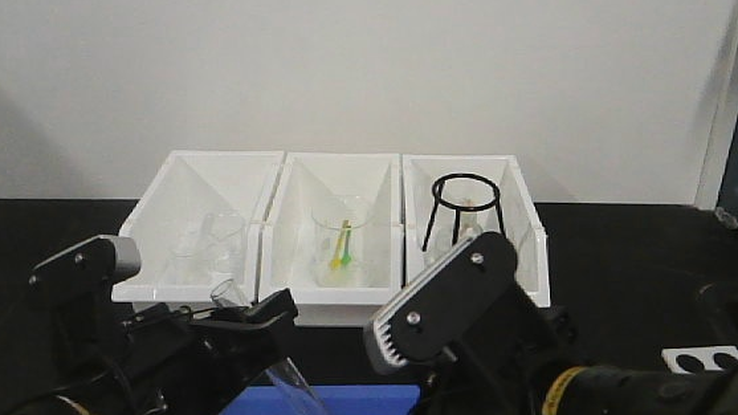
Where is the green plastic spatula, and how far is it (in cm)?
(346, 259), 82.8 cm
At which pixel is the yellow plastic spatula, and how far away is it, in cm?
(337, 260), 82.4 cm
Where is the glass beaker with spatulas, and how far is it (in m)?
(341, 245), 0.815 m
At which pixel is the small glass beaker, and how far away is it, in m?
(199, 244), 0.879 m
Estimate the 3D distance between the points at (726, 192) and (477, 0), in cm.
45.7
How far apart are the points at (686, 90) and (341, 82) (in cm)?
48.7
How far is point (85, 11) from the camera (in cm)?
88.5
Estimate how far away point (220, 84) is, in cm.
91.7
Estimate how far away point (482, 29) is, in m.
0.878
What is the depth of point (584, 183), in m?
0.971
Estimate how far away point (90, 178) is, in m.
0.989
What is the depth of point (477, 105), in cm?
92.3
